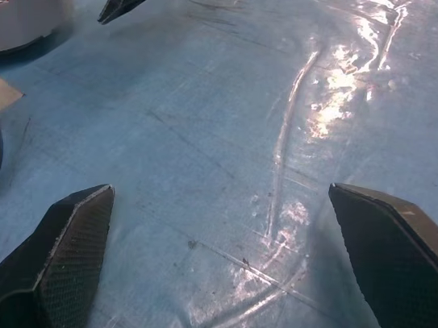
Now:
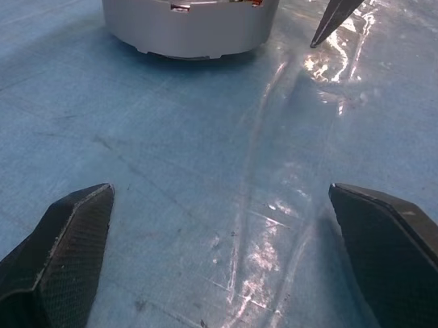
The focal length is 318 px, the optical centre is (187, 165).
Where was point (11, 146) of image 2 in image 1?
[78, 116]
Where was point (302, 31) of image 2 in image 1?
[334, 23]
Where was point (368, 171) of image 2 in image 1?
[392, 148]
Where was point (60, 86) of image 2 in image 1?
[116, 68]
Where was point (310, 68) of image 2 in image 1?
[341, 58]
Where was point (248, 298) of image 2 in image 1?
[283, 244]
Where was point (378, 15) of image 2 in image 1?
[411, 8]
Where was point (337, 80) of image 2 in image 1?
[367, 68]
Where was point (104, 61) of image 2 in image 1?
[152, 48]
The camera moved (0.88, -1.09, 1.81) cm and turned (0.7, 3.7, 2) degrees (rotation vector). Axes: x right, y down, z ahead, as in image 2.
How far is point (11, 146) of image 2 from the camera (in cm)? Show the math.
In image 1: (78, 116)
Lens distortion: small
Without the rotation = (78, 116) rotated by (-0.7, -3.7, -2) degrees = (53, 123)
Parallax in x = 53 - 11 = 42 px
Pixels from centre = 53 - 187 = -134 px
Depth = (focal length × move right - pixels from centre × move ahead) / parallax = (318 × 0.88 - (-134) × 1.81) / 42 = (279.84 - (-242.54)) / 42 = 522.38 / 42 = 12.4 cm
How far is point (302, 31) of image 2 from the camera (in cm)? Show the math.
In image 1: (334, 23)
Lens distortion: small
Without the rotation = (334, 23) rotated by (-0.7, -3.7, -2) degrees = (304, 27)
Parallax in y = 27 - 31 = -4 px, too small to triangulate
Estimated depth ≈ 19.8 cm
